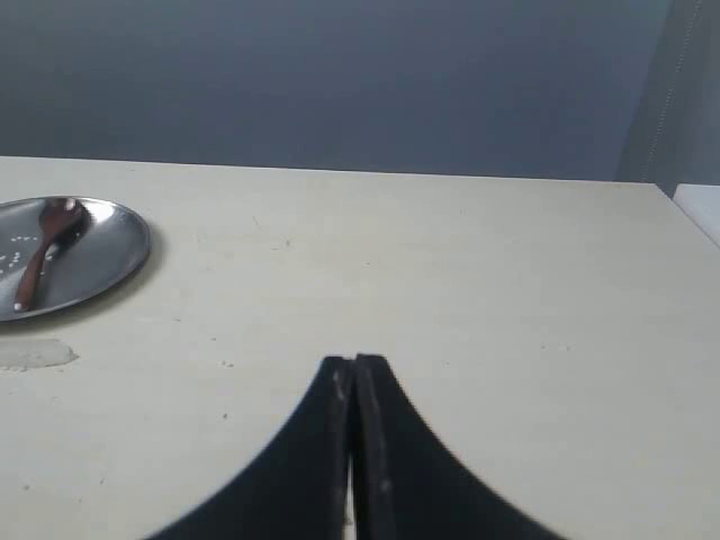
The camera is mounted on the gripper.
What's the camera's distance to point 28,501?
Around 31.4 cm
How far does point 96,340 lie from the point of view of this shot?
Around 42.6 cm
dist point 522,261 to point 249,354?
Around 27.9 cm
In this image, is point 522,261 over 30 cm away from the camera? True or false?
True
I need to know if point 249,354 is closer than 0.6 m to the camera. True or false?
True
